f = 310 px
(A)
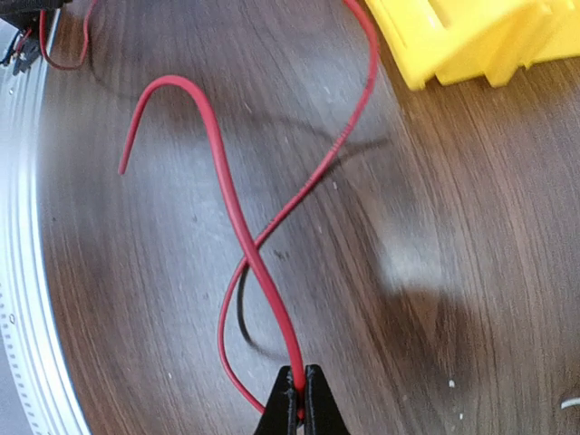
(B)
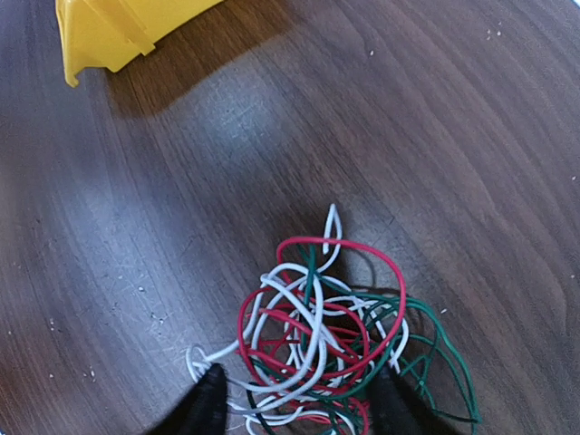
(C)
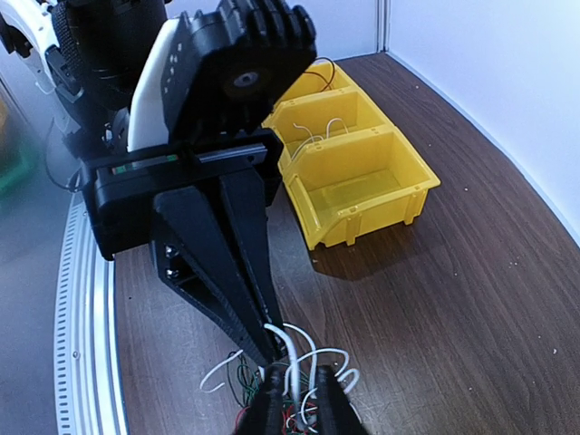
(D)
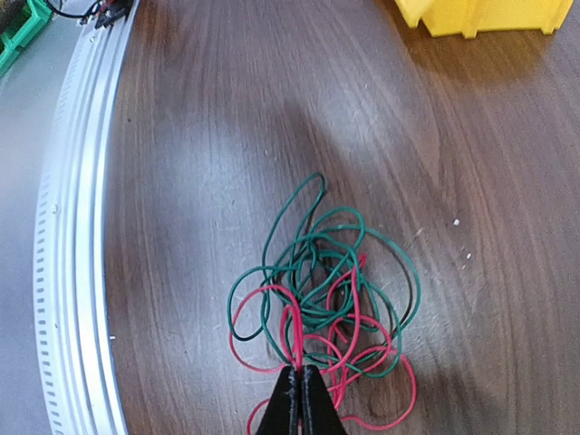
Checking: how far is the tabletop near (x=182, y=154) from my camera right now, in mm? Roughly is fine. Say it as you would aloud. Two hundred thirty-four millimetres.
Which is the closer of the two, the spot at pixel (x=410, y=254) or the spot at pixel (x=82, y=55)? The spot at pixel (x=410, y=254).
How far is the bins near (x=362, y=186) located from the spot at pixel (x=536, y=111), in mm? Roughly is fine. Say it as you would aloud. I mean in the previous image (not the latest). Three hundred forty-four millimetres.
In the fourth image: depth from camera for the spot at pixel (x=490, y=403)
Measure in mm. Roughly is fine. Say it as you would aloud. One hundred thirty-seven millimetres.
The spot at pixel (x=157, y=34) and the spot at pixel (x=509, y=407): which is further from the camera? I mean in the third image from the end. The spot at pixel (x=157, y=34).
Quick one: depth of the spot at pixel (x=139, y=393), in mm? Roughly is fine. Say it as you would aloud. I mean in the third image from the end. One hundred forty-seven millimetres.
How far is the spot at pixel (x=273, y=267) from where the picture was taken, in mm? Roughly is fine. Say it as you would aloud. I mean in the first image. One hundred fifty-two millimetres.
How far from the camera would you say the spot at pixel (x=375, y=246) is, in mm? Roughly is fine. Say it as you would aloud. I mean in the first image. One hundred forty-one millimetres.
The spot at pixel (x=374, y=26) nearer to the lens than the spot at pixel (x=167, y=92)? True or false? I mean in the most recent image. True.
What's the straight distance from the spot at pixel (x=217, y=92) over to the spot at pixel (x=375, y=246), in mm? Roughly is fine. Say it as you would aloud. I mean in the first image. One hundred twenty-six millimetres.
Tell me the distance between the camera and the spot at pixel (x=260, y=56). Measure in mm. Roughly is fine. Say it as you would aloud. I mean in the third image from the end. One hundred seventy millimetres.
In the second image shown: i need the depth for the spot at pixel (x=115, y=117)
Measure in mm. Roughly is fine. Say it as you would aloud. One hundred seventy-eight millimetres.
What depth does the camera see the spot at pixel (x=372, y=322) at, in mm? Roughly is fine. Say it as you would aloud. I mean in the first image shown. One hundred thirty-eight millimetres.
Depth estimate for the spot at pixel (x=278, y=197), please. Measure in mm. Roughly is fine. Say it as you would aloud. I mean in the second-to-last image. Four hundred seventy-one millimetres.
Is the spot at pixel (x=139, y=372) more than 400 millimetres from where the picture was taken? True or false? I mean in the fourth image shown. False.
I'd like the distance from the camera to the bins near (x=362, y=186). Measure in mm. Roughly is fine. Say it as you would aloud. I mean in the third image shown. Four hundred sixty-one millimetres.
